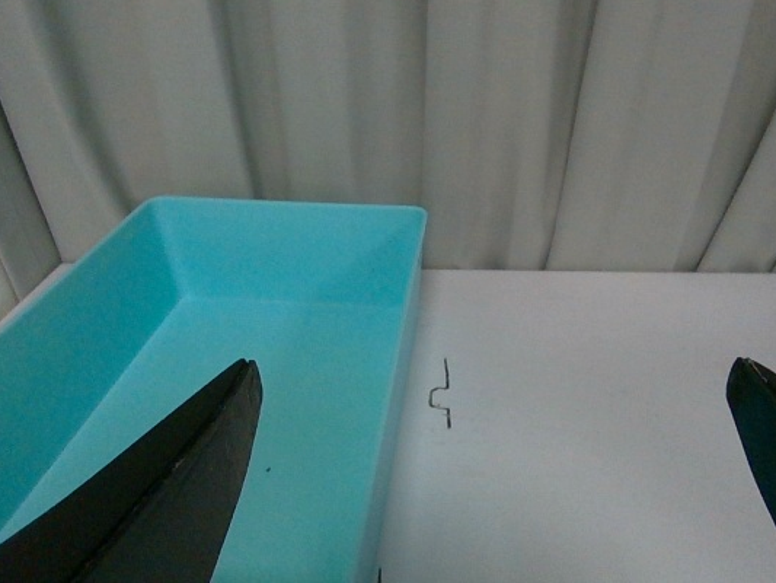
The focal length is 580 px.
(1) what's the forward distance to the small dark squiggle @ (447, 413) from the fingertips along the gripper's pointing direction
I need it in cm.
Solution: 23.2
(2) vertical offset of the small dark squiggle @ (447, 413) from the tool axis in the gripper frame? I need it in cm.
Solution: down: 25.6
